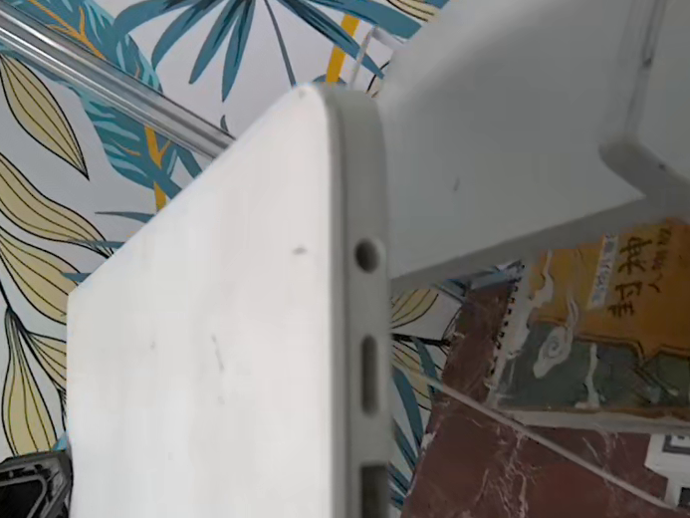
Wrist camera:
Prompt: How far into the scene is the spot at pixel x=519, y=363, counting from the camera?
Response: Roughly 448 mm.

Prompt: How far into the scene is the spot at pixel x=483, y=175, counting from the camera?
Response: Roughly 293 mm.

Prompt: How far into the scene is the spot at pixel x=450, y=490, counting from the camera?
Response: Roughly 811 mm.

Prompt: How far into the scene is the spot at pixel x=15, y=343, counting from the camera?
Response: Roughly 763 mm.

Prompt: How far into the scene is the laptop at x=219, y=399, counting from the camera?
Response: Roughly 108 mm.

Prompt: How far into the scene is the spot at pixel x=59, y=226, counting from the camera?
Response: Roughly 811 mm.

